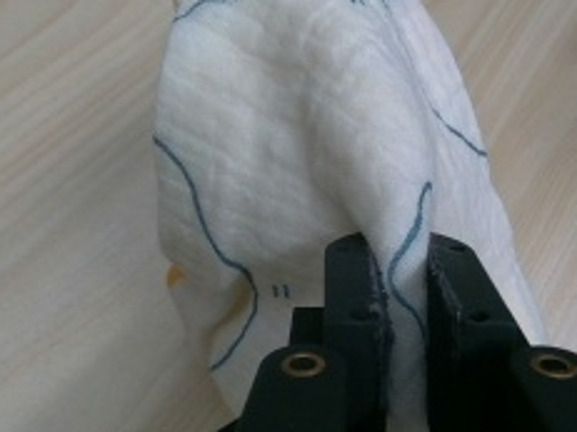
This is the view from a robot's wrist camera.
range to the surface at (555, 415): 57 mm.
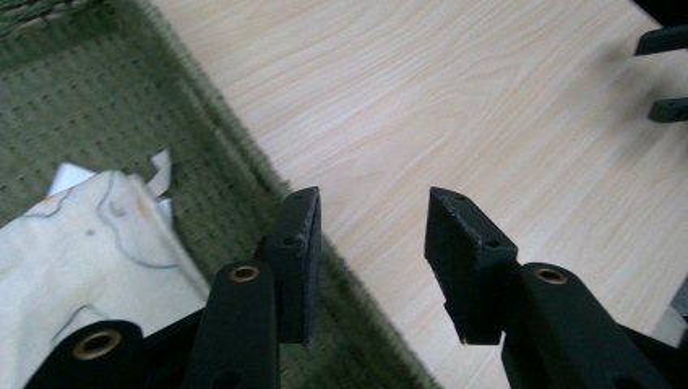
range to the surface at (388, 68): 319 mm.
